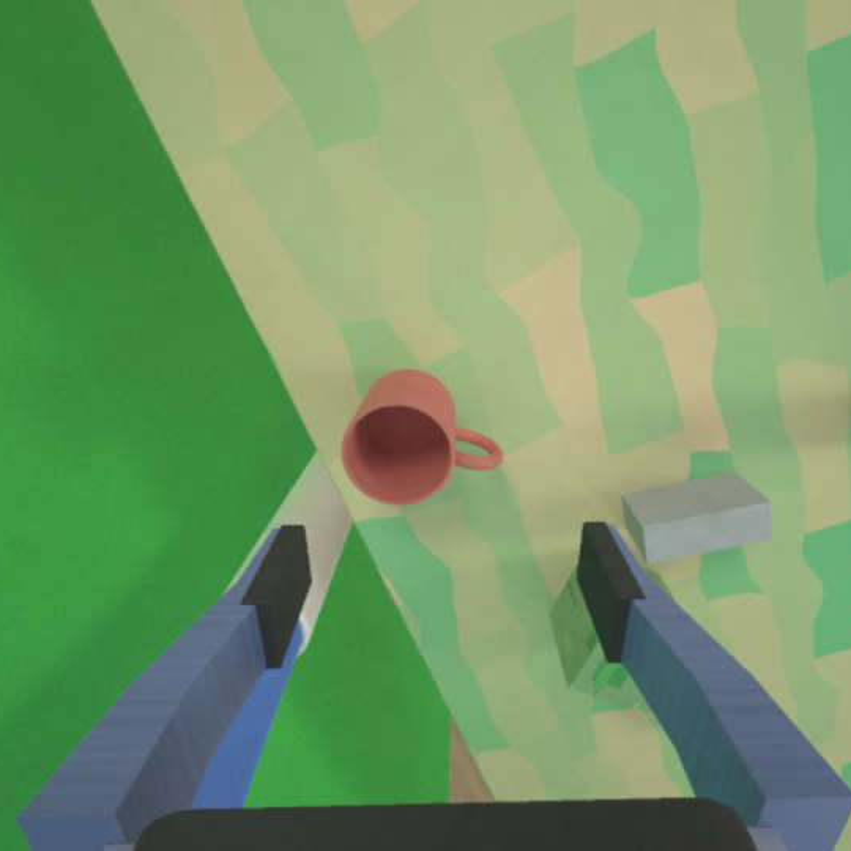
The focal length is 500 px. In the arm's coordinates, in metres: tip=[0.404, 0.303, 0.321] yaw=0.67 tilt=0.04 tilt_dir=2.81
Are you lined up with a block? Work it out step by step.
Block: at (697, 517)
Going straight down, the gripper lands at: (450, 383)
Gap right in the image: about 0.187 m
Gap up in the image: about -0.089 m
Image right, in the arm's axes = (cos(yaw), sin(yaw)) = (cos(0.67), sin(0.67)) = (0.784, 0.621)
Image up, in the arm's axes = (-sin(yaw), cos(yaw)) = (-0.621, 0.784)
Move = gap right * image right + gap up * image up = 0.187 * (0.784, 0.621) + (-0.089) * (-0.621, 0.784) = (0.202, 0.046) m
New position = tip + move = (0.404, 0.303) + (0.202, 0.046) = (0.606, 0.349) m
Distance to move = sqrt(0.202^2 + 0.046^2) = 0.207 m
Lined up (within 0.02 m)? 0.207 >= 0.02, so no
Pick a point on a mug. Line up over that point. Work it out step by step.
Mug: at (408, 440)
Going straight down, the gripper lands at: (450, 383)
Gap right in the image: about -0.034 m
Gap up in the image: about -0.047 m
Image right, in the arm's axes = (cos(yaw), sin(yaw)) = (cos(0.67), sin(0.67)) = (0.784, 0.621)
Image up, in the arm's axes = (-sin(yaw), cos(yaw)) = (-0.621, 0.784)
Move = gap right * image right + gap up * image up = -0.034 * (0.784, 0.621) + (-0.047) * (-0.621, 0.784) = (0.003, -0.058) m
New position = tip + move = (0.404, 0.303) + (0.003, -0.058) = (0.407, 0.245) m
Distance to move = sqrt(0.003^2 + (-0.058)^2) = 0.058 m
Lined up to begin with (within 0.02 m)? 0.058 >= 0.02, so no
